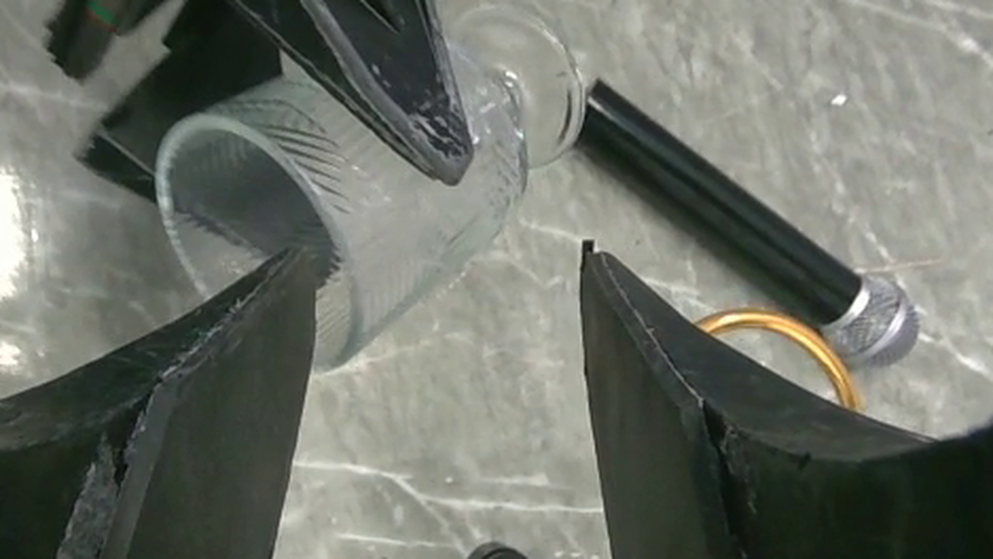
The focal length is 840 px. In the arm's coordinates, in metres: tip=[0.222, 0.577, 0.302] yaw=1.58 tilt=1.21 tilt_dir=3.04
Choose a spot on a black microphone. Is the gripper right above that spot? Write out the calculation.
Black microphone: pixel (867, 318)
Going straight down, the gripper lands at: (400, 304)
Error right in the picture ≈ 0.293 m
Error up in the picture ≈ 0.034 m
Picture right, in the arm's axes = (cos(yaw), sin(yaw)) = (cos(1.58), sin(1.58)) = (-0.009, 1.000)
Picture up, in the arm's axes = (-sin(yaw), cos(yaw)) = (-1.000, -0.009)
Move = error right × picture right + error up × picture up = 0.293 × (-0.009, 1.000) + 0.034 × (-1.000, -0.009) = (-0.037, 0.293) m
New position = tip + move = (0.222, 0.577) + (-0.037, 0.293) = (0.185, 0.870) m
Length of the move = √((-0.037)² + 0.293²) = 0.295 m
Lined up (within 0.02 m)? 0.295 ≥ 0.02, so no
